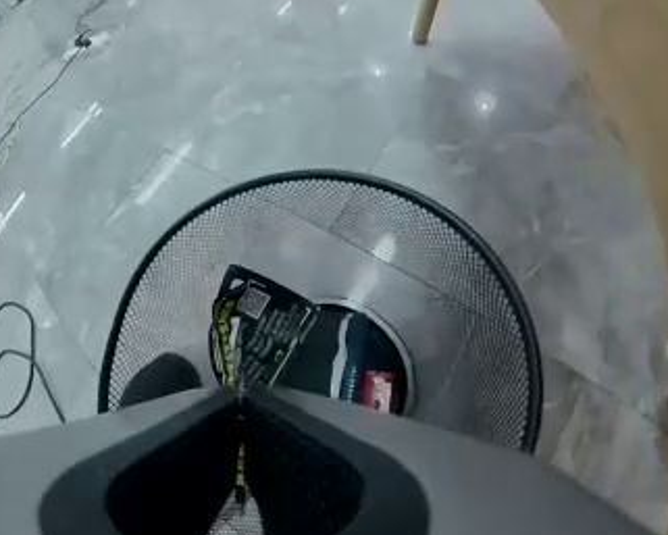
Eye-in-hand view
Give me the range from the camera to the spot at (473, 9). It's 64.1cm away.
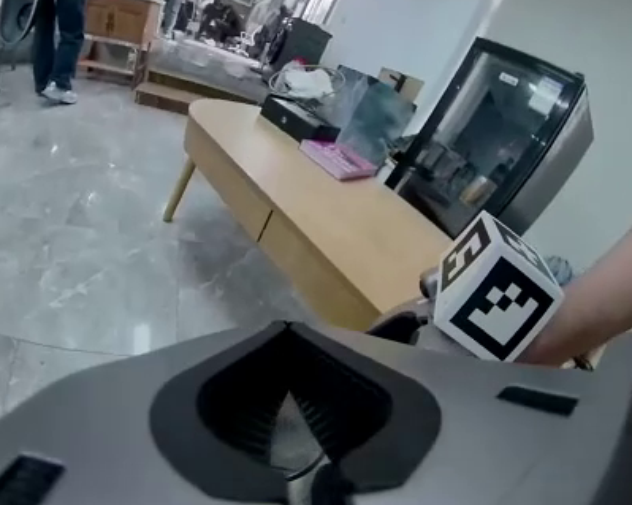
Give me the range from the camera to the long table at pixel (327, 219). It's 42.8cm away.
